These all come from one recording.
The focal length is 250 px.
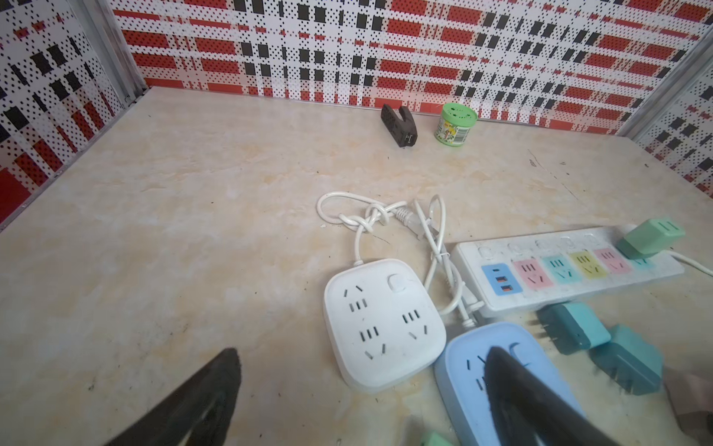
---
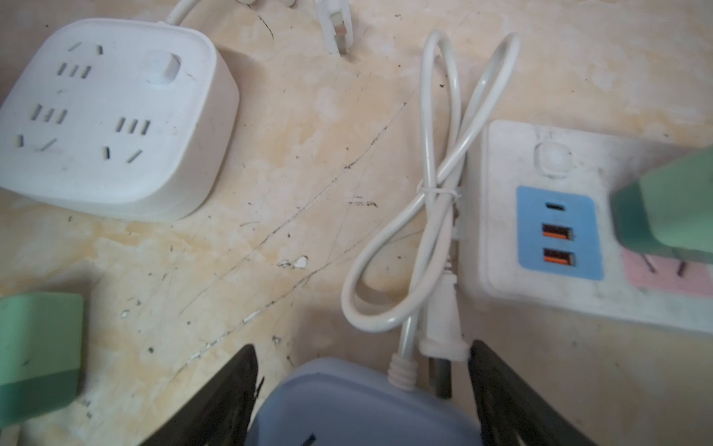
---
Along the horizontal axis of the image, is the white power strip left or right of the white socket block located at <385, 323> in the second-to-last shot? right
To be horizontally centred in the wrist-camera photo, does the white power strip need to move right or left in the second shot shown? left
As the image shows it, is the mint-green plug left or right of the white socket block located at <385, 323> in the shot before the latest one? right
